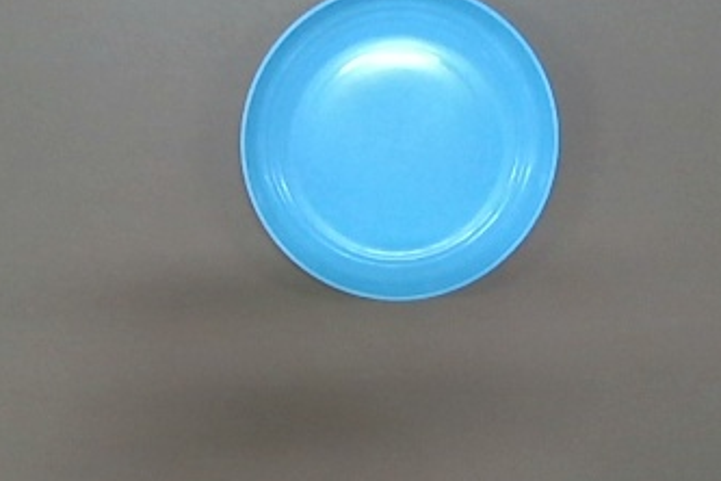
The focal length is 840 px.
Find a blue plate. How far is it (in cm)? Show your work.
Pixel: (399, 115)
Edges: (241, 141), (557, 141)
Size in the image = 557 - 241 = 316 px
Physical size ≈ 19.6 cm
Distance = focal length × physical size / size in the image = 840 × 19.6 / 316 = 52.1 cm
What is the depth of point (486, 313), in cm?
56.8
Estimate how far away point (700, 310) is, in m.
0.567
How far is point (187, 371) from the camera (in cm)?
57.7
